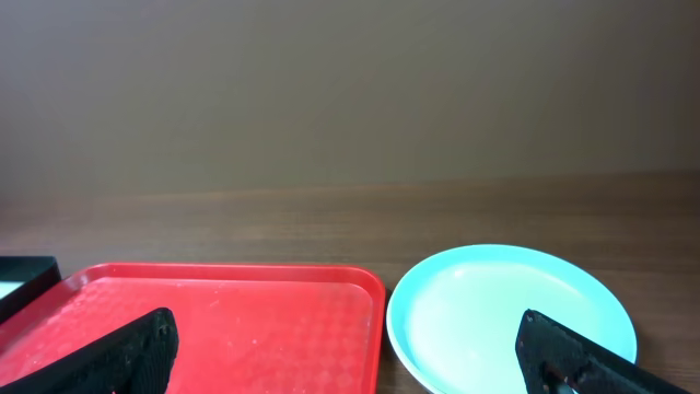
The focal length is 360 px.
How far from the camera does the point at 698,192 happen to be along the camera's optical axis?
476mm

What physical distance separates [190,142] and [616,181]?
0.715 metres

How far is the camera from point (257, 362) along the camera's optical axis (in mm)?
309

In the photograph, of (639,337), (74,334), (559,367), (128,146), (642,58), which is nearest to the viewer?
(559,367)

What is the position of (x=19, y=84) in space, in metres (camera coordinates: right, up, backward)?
(-0.617, 0.209, -0.663)

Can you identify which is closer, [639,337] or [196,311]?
[639,337]

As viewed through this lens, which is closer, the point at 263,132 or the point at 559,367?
the point at 559,367

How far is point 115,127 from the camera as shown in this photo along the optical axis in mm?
672

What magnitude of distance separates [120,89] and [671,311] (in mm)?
819

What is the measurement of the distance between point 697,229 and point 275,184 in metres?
0.602

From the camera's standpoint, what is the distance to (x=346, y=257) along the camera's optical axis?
0.441 meters

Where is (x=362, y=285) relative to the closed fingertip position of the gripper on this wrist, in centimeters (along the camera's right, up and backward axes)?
(1.7, -6.1, -28.7)

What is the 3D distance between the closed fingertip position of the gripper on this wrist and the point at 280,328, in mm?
272

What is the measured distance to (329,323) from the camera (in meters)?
0.342

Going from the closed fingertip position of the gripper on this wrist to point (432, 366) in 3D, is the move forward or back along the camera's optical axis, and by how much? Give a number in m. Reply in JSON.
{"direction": "forward", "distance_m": 0.189}

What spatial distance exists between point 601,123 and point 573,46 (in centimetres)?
12.5

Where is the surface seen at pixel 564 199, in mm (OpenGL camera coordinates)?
(310, -6, -501)

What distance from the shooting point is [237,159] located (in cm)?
65.7

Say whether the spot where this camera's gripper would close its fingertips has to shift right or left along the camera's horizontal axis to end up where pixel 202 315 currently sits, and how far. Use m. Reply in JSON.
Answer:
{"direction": "left", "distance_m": 0.151}

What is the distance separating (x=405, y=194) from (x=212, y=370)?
0.380 metres

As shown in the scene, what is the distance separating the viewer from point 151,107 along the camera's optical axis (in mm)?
641

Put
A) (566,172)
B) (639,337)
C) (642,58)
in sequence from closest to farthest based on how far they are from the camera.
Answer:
(639,337)
(642,58)
(566,172)

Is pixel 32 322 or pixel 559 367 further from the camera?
pixel 32 322

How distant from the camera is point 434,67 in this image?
0.534 m

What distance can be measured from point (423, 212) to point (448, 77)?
0.690ft

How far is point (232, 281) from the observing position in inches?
16.51

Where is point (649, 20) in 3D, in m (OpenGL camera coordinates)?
(0.401, 0.232, -0.466)
